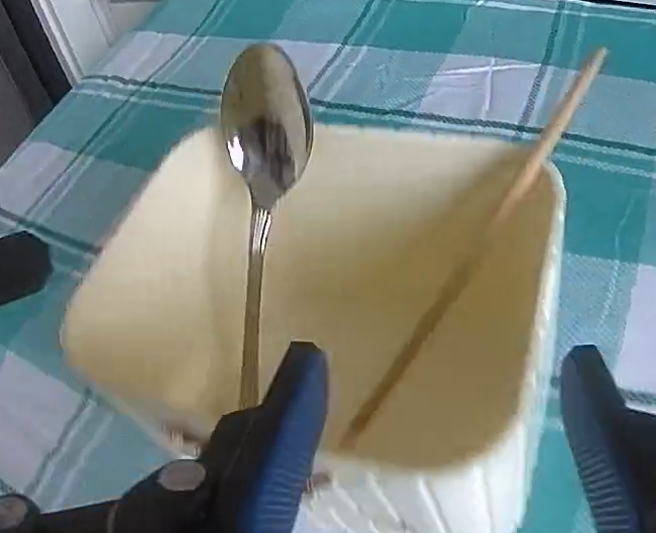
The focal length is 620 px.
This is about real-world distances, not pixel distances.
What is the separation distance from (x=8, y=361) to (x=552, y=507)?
1.112ft

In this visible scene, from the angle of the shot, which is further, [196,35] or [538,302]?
[196,35]

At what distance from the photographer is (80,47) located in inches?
29.47

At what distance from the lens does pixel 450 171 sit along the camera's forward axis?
22.9 centimetres

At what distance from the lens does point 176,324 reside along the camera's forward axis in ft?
0.85

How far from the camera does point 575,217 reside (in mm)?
340

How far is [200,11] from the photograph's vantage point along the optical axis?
60.8 cm

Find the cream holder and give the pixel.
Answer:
(514, 464)

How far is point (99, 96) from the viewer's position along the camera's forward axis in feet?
1.82

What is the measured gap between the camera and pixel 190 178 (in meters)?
0.26

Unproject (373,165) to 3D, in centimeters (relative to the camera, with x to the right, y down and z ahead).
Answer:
(1.8, -4.0, 24.2)

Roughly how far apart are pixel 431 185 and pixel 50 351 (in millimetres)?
275

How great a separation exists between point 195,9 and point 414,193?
480 mm

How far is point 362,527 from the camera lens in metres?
0.23

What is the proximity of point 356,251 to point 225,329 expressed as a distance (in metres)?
0.07

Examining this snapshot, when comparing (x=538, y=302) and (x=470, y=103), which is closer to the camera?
(x=538, y=302)

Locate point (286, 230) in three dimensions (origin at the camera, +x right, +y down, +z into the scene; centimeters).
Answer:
(-1.8, -1.5, 26.7)

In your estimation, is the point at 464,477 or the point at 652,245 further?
the point at 652,245
